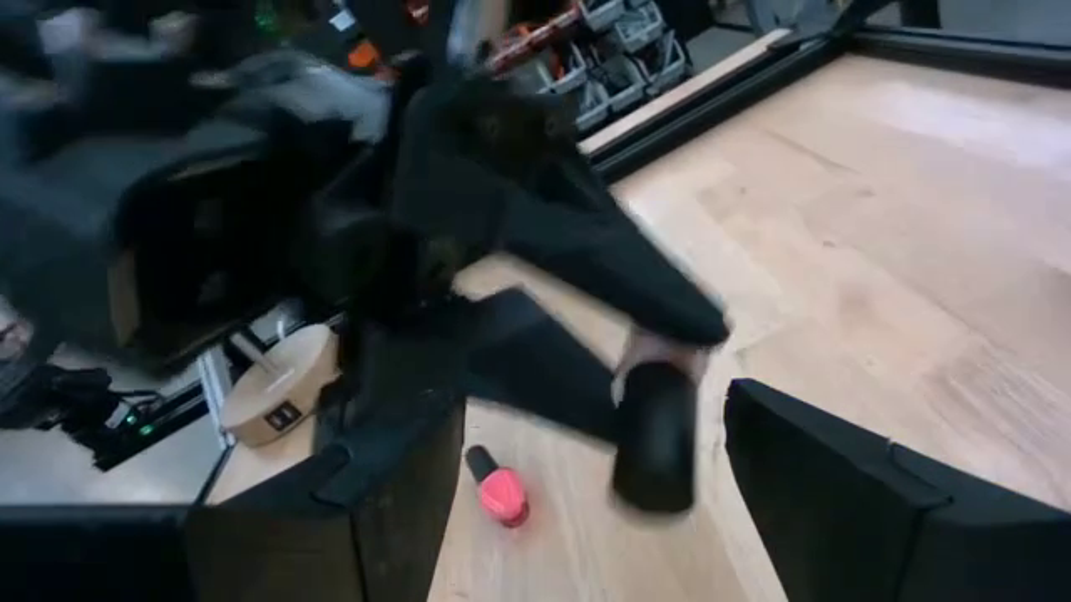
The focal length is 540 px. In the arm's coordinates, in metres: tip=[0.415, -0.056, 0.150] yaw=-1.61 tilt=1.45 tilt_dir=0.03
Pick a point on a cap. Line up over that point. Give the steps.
Cap: pixel (656, 438)
Where the gripper would land: (602, 415)
Gap right in the picture ≈ 0.011 m
Gap up in the picture ≈ -0.013 m
Picture right, in the arm's axes = (cos(yaw), sin(yaw)) = (cos(-1.61), sin(-1.61)) = (-0.039, -0.999)
Picture up, in the arm's axes = (-sin(yaw), cos(yaw)) = (0.999, -0.039)
Move = gap right × picture right + gap up × picture up = 0.011 × (-0.039, -0.999) + (-0.013) × (0.999, -0.039) = (-0.013, -0.010) m
Target = tip + move = (0.415, -0.056) + (-0.013, -0.010) = (0.402, -0.066) m
Distance to move = √((-0.013)² + (-0.010)²) = 0.016 m
Lined up before moving (within 0.02 m)? 0.016 < 0.02, so yes
